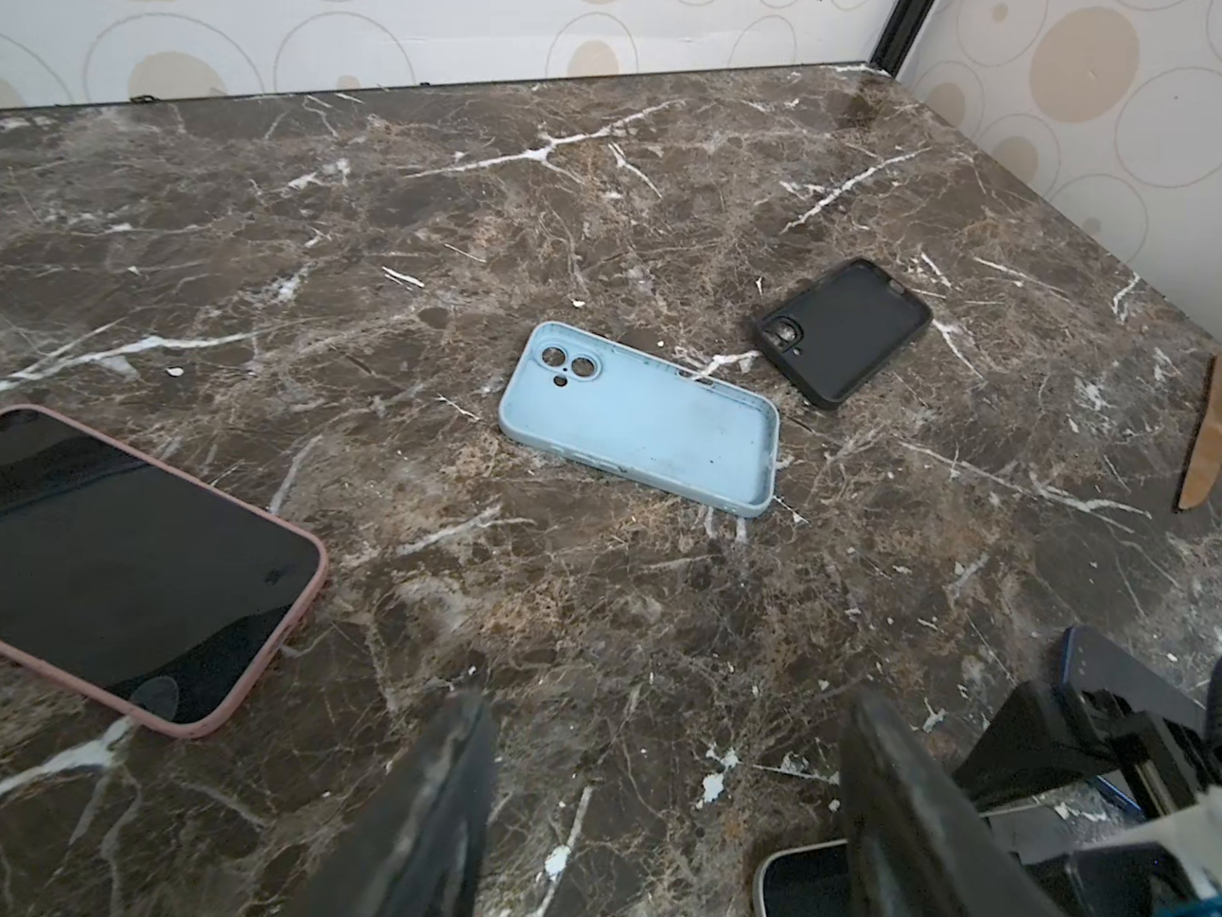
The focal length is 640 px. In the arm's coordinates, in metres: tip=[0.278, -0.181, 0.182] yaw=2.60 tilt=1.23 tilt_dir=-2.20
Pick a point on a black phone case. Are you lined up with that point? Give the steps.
Black phone case: pixel (845, 329)
Spot straight below the gripper: (534, 890)
Gap right in the picture ≈ 0.176 m
Gap up in the picture ≈ 0.291 m
Picture right, in the arm's axes = (cos(yaw), sin(yaw)) = (cos(2.60), sin(2.60)) = (-0.857, 0.516)
Picture up, in the arm's axes = (-sin(yaw), cos(yaw)) = (-0.516, -0.857)
Move = gap right × picture right + gap up × picture up = 0.176 × (-0.857, 0.516) + 0.291 × (-0.516, -0.857) = (-0.301, -0.159) m
Target = tip + move = (0.278, -0.181) + (-0.301, -0.159) = (-0.023, -0.340) m
Length of the move = √((-0.301)² + (-0.159)²) = 0.340 m
Lined up (within 0.02 m)? 0.340 ≥ 0.02, so no
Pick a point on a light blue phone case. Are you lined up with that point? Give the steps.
Light blue phone case: pixel (638, 419)
Spot straight below the gripper: (534, 890)
Gap right in the picture ≈ 0.032 m
Gap up in the picture ≈ 0.193 m
Picture right, in the arm's axes = (cos(yaw), sin(yaw)) = (cos(2.60), sin(2.60)) = (-0.857, 0.516)
Picture up, in the arm's axes = (-sin(yaw), cos(yaw)) = (-0.516, -0.857)
Move = gap right × picture right + gap up × picture up = 0.032 × (-0.857, 0.516) + 0.193 × (-0.516, -0.857) = (-0.127, -0.149) m
Target = tip + move = (0.278, -0.181) + (-0.127, -0.149) = (0.151, -0.330) m
Length of the move = √((-0.127)² + (-0.149)²) = 0.196 m
Lined up (within 0.02 m)? 0.196 ≥ 0.02, so no
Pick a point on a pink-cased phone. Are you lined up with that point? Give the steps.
Pink-cased phone: pixel (73, 566)
Spot straight below the gripper: (534, 890)
Gap right in the picture ≈ -0.183 m
Gap up in the picture ≈ 0.086 m
Picture right, in the arm's axes = (cos(yaw), sin(yaw)) = (cos(2.60), sin(2.60)) = (-0.857, 0.516)
Picture up, in the arm's axes = (-sin(yaw), cos(yaw)) = (-0.516, -0.857)
Move = gap right × picture right + gap up × picture up = -0.183 × (-0.857, 0.516) + 0.086 × (-0.516, -0.857) = (0.112, -0.168) m
Target = tip + move = (0.278, -0.181) + (0.112, -0.168) = (0.390, -0.349) m
Length of the move = √(0.112² + (-0.168)²) = 0.202 m
Lined up (within 0.02 m)? 0.202 ≥ 0.02, so no
